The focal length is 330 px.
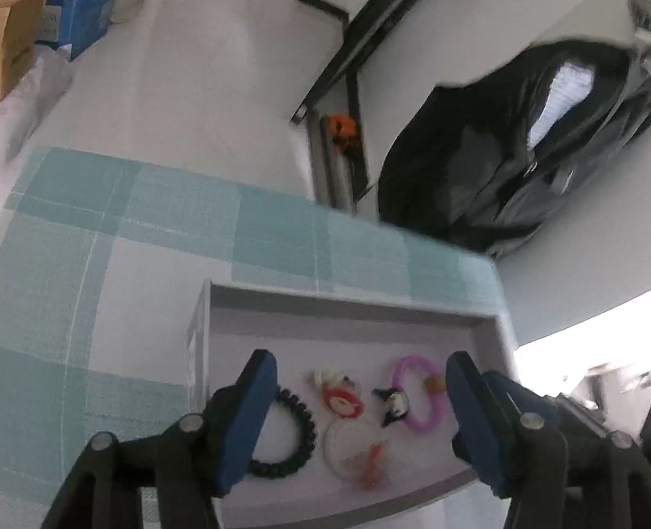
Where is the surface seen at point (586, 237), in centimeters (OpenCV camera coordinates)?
(34.3, -4.0, 33.5)

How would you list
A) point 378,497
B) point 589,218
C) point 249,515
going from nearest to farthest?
point 249,515 → point 378,497 → point 589,218

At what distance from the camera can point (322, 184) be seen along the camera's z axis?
0.876m

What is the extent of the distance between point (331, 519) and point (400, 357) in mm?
123

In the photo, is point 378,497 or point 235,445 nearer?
point 235,445

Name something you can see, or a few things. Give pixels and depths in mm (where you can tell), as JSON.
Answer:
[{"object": "red charm", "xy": [340, 397], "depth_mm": 173}, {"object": "purple ring", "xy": [420, 394]}, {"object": "grey tray", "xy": [348, 307], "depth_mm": 150}, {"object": "black coil band", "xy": [287, 440]}, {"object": "small black-and-white charm", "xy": [393, 402], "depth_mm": 178}]

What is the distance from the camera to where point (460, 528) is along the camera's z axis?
0.168 m

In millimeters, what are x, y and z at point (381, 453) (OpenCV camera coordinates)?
(31, 113, 171)

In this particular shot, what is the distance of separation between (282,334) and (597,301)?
38.4cm

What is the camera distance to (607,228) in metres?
0.307

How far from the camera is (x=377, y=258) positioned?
0.256 metres

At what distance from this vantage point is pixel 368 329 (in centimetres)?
18.2

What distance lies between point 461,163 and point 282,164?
589 millimetres

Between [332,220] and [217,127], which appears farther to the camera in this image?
[217,127]

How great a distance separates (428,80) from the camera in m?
0.792

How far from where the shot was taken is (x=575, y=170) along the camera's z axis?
29.3 cm

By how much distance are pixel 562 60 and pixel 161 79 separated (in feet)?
3.233

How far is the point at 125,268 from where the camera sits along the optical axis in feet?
0.509
